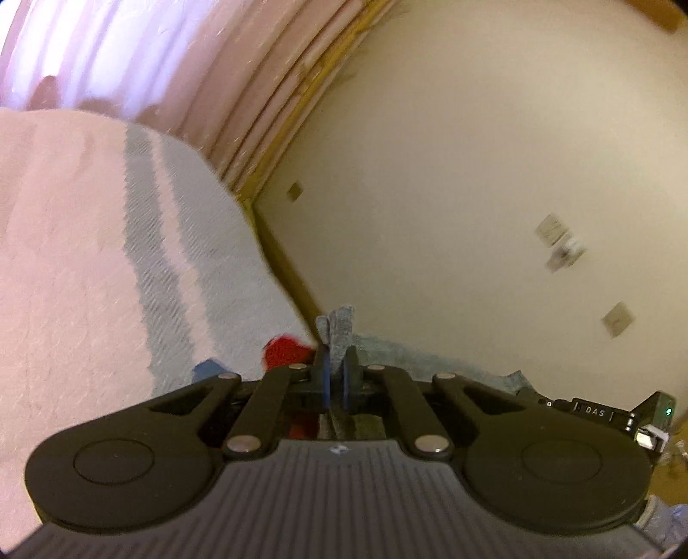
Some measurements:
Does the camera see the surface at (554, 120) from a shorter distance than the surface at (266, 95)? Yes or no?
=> Yes.
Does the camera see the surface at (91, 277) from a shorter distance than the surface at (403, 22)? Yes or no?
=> Yes.
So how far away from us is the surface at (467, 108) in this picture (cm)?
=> 98 centimeters.
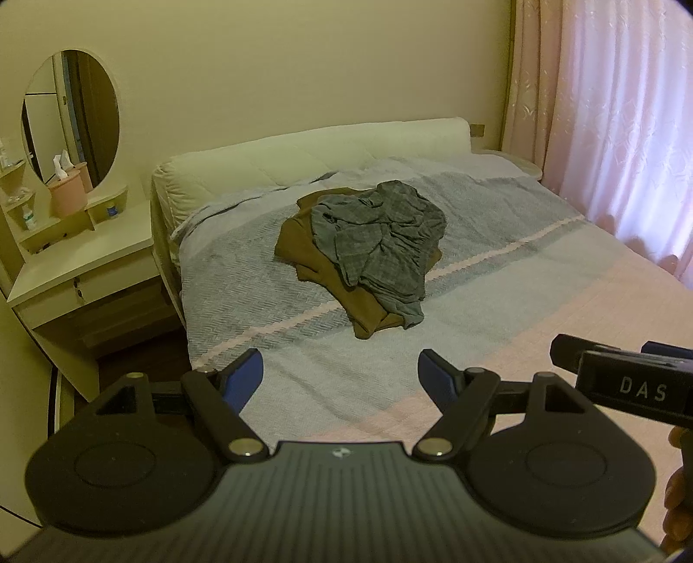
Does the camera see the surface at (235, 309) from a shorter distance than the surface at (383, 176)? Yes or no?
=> Yes.
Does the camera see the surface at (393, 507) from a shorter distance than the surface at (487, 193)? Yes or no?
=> Yes.
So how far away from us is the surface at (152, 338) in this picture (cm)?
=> 144 centimeters.
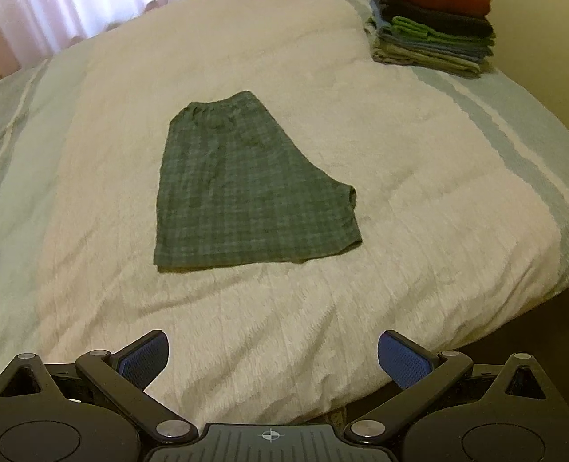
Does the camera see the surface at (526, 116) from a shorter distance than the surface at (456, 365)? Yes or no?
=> No.
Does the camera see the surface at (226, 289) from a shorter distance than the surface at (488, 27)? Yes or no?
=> Yes.
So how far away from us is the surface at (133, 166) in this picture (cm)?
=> 57 centimeters.
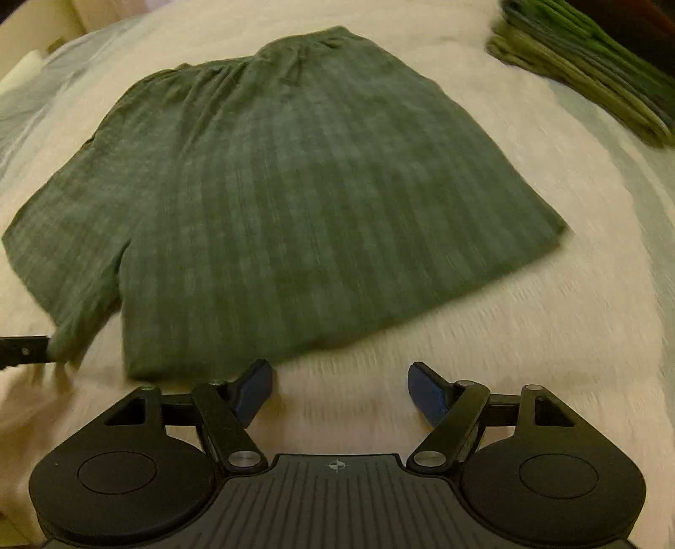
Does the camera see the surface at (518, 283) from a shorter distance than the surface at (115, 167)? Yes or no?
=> Yes.
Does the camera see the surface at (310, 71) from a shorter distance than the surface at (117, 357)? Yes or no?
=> No.
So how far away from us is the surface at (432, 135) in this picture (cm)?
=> 20 centimeters.
